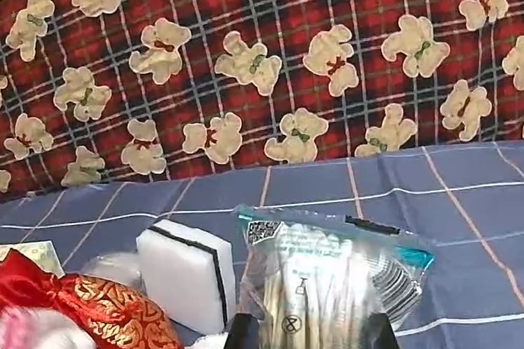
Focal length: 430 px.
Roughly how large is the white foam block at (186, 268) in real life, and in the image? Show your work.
Actual size ≈ 6.4 cm
Opposite edges: (181, 224), (193, 330)
Size in pixels = √((193 - 181)² + (330 - 224)²) = 107 px
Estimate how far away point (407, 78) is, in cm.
45.5
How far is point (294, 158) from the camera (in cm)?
50.2
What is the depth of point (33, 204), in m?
0.477
